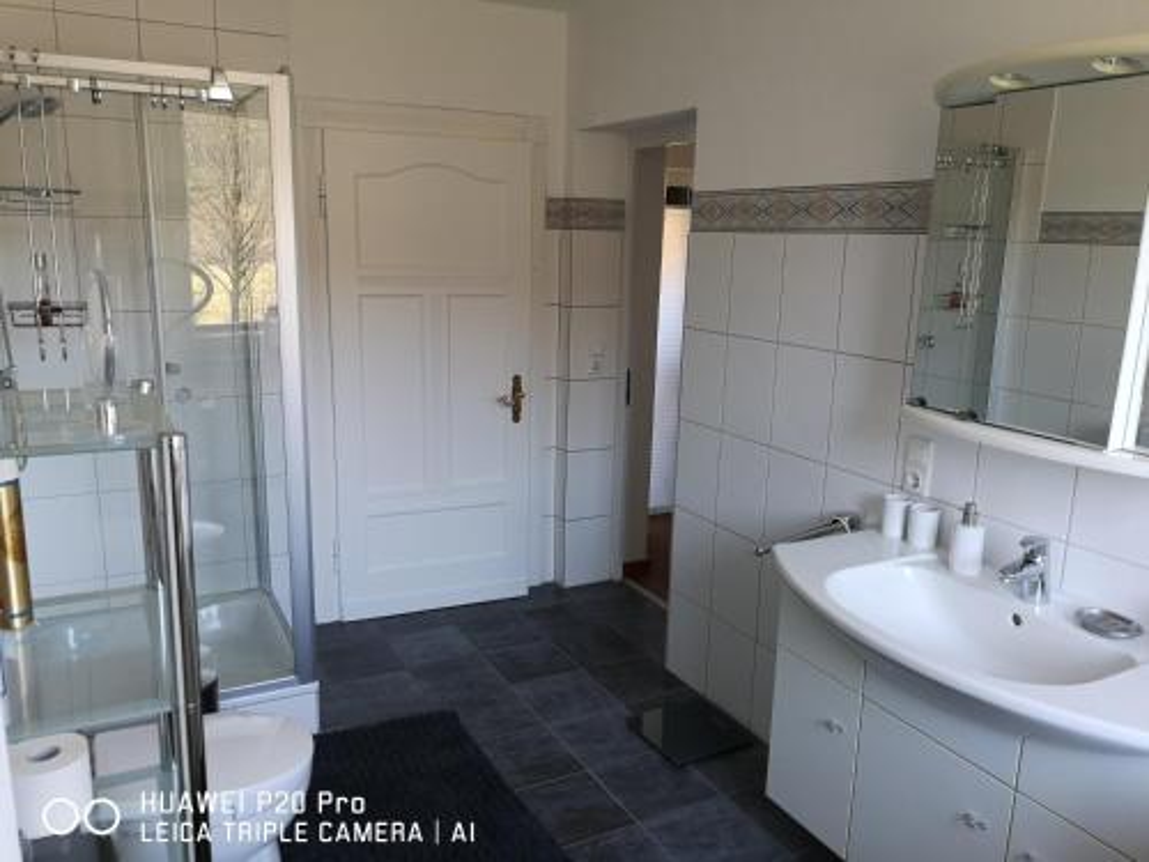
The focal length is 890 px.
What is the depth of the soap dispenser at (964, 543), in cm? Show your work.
Edges: (971, 501), (963, 576)
Real size ≈ 17.2 cm
Size in the image = √((971 − 963)² + (576 − 501)²) = 75 px
Depth = focal length × real size / size in the image = 890 × 17.2 / 75 = 204.1 cm
